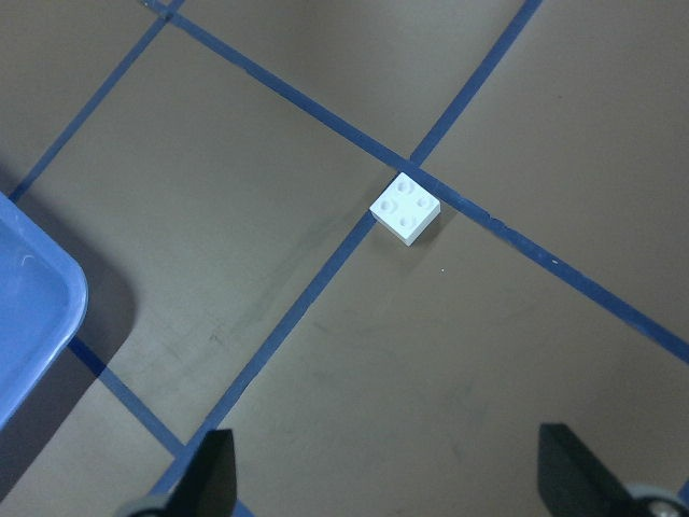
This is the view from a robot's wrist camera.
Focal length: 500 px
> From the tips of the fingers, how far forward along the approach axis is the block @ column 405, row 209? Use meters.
0.160 m
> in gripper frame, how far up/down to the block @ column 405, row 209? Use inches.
up by 2.9 in
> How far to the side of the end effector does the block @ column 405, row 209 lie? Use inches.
right by 0.9 in
